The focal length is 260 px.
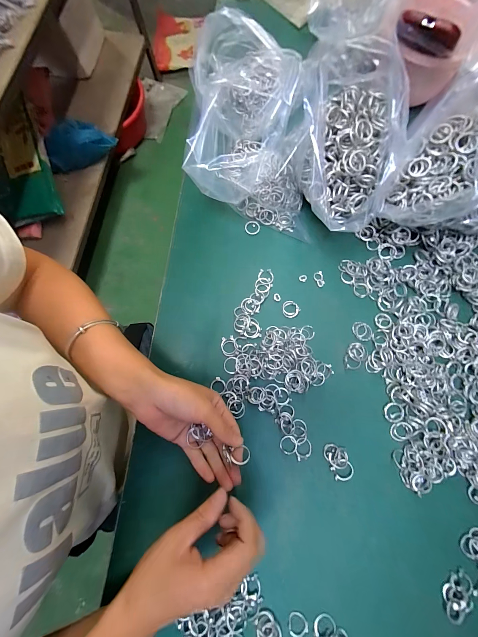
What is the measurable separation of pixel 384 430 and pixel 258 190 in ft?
1.211

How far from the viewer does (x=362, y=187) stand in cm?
33.1

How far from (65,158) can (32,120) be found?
0.467 feet

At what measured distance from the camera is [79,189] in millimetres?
1002

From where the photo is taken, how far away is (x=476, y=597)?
26.8 cm

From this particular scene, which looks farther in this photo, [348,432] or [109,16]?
[109,16]

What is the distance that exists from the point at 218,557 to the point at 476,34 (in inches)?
25.83

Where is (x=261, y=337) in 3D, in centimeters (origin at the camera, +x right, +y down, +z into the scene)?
(3.2, 2.6, 35.1)

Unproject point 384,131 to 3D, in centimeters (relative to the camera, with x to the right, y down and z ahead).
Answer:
(17.6, -22.4, 30.9)

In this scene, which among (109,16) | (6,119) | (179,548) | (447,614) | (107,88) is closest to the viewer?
(179,548)

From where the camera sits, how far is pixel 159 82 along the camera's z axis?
1395 millimetres

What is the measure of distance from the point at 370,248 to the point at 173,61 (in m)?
1.786

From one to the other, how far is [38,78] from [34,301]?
1.344m

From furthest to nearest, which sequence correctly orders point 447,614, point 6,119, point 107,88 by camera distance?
point 107,88 > point 6,119 > point 447,614

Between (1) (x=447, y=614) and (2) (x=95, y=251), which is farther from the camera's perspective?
(2) (x=95, y=251)

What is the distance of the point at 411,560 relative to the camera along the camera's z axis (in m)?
0.282

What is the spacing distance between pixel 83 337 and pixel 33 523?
15.4 cm

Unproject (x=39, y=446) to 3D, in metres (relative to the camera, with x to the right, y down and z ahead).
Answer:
(-0.136, 0.087, 0.180)

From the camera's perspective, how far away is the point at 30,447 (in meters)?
0.176

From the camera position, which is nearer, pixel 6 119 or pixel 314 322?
pixel 314 322

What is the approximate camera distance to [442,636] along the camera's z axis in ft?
0.853

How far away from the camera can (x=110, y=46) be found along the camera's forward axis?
1.199 metres

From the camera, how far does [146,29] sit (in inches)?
59.57
